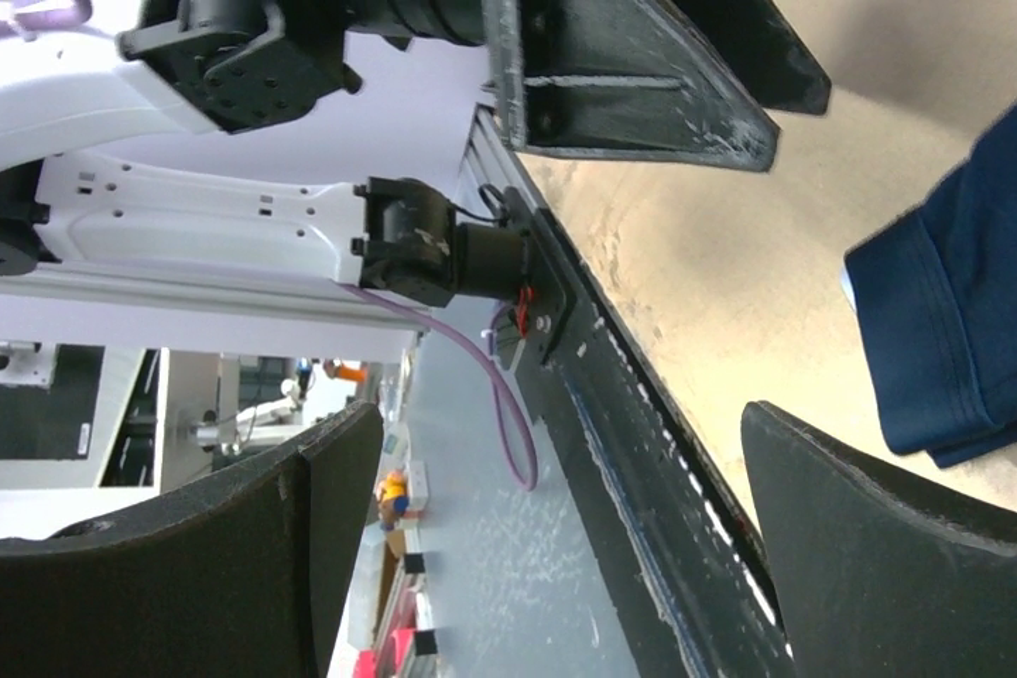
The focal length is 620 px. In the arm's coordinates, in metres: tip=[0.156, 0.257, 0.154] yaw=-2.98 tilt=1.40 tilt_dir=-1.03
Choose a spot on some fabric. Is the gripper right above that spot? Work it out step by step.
Fabric: at (1003, 281)
Where the gripper would land: (945, 437)
Offset right in the image: about 0.040 m
Offset up in the image: about 0.039 m
Image right, in the arm's axes = (cos(yaw), sin(yaw)) = (cos(-2.98), sin(-2.98)) = (-0.987, -0.161)
Image up, in the arm's axes = (-sin(yaw), cos(yaw)) = (0.161, -0.987)
Move = offset right * image right + offset up * image up = 0.040 * (-0.987, -0.161) + 0.039 * (0.161, -0.987) = (-0.033, -0.045) m
Goal = tip + move = (0.156, 0.257) + (-0.033, -0.045) = (0.123, 0.212) m
Distance to move = sqrt((-0.033)^2 + (-0.045)^2) = 0.056 m
Lined up (within 0.02 m)? 0.056 >= 0.02, so no
